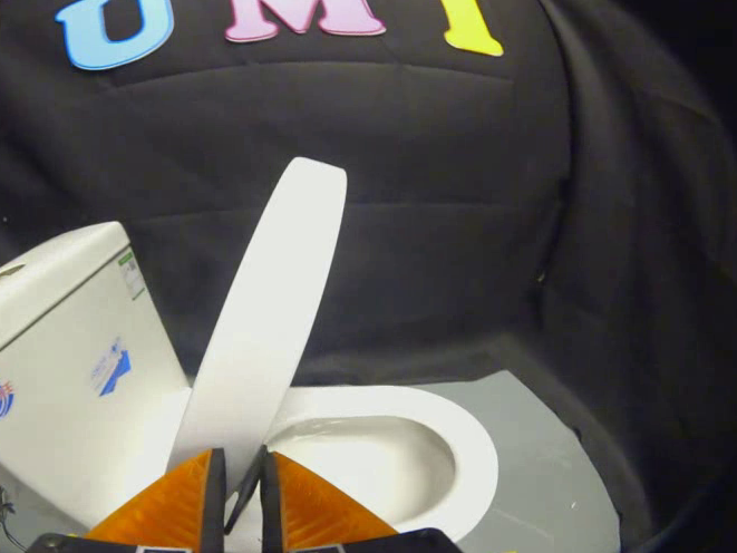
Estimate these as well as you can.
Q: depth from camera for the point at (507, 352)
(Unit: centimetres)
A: 112.6 cm
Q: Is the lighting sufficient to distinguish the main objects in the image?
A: Yes, the main objects are lit well enough to be distinguished clearly, although the right side is darker.
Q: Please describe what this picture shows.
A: A gripper with orange fingers is positioned in front of a white toilet with its seat or lid raised, set against a black fabric backdrop with colourful letters at the top.
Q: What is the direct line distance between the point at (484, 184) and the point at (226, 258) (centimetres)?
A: 67.2 cm
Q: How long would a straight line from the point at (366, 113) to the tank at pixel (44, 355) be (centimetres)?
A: 76.6 cm
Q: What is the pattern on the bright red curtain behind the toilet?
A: The curtain is plain black, not red.
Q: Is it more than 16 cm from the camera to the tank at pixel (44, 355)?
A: yes
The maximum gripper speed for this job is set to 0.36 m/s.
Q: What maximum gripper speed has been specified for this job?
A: The maximum gripper speed is 0.36 m/s.
